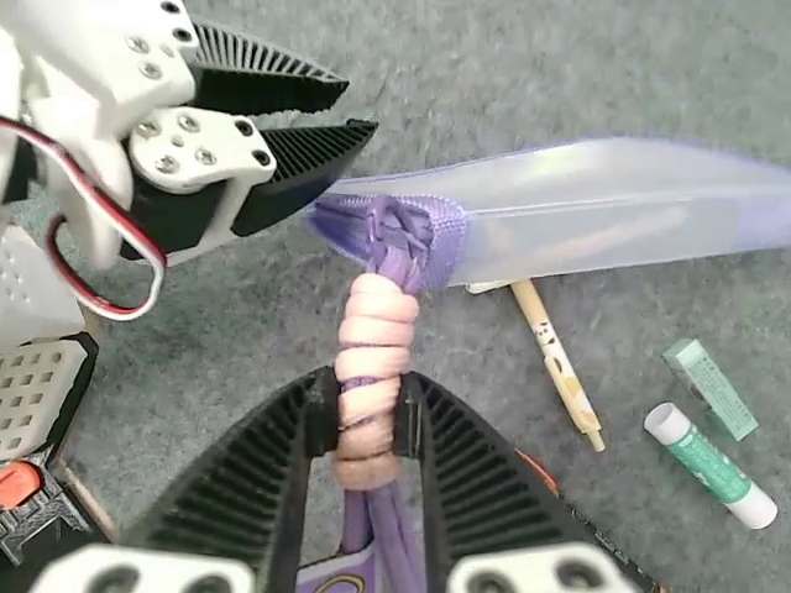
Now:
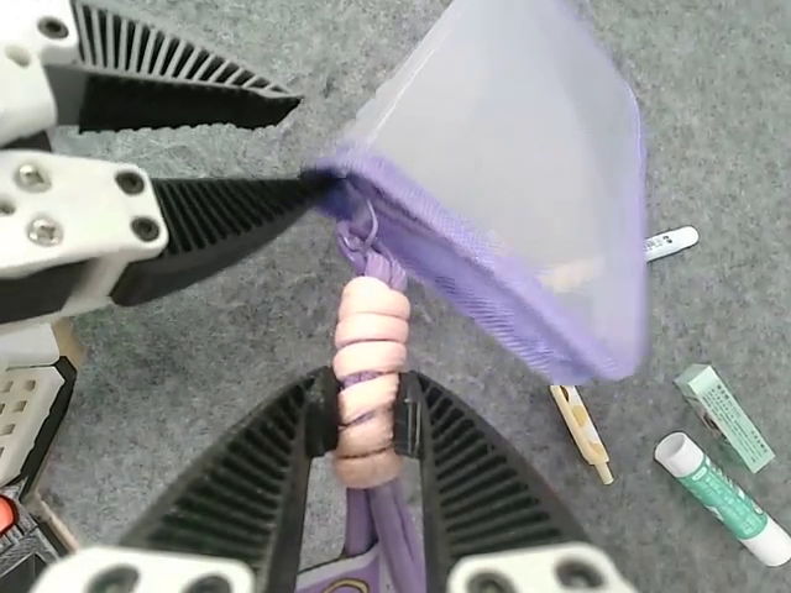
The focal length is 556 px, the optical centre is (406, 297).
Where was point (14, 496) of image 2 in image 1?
[40, 462]
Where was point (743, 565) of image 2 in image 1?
[729, 528]
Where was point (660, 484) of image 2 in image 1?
[650, 452]
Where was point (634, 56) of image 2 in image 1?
[625, 45]
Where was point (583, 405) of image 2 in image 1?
[576, 377]
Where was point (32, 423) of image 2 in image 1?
[58, 393]
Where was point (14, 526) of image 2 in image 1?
[40, 491]
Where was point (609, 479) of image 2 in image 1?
[601, 447]
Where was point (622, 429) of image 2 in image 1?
[613, 399]
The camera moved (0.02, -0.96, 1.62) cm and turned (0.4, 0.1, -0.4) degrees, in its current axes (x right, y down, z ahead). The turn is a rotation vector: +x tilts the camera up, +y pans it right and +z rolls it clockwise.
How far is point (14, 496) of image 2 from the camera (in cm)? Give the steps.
In image 1: (40, 462)
Lens distortion: small
Corrected for the turn = (40, 462) rotated by (-0.4, -0.1, 0.4) degrees = (37, 464)
Disparity in y = 464 - 496 = -32 px
Pixels from centre = 464 - 297 = 167 px
Depth = (focal length × move down - pixels from centre × move ahead) / disparity = (556 × (-0.96) - 167 × 1.62) / (-32) = (-533.76 - 270.54) / (-32) = -804.3 / (-32) = 25.1 cm
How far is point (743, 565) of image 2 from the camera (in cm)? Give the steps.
In image 1: (729, 528)
Lens distortion: small
Corrected for the turn = (729, 528) rotated by (-0.4, -0.1, 0.4) degrees = (727, 535)
Disparity in y = 535 - 565 = -30 px
Pixels from centre = 535 - 297 = 238 px
Depth = (focal length × move down - pixels from centre × move ahead) / disparity = (556 × (-0.96) - 238 × 1.62) / (-30) = (-533.76 - 385.56) / (-30) = -919.32 / (-30) = 30.6 cm
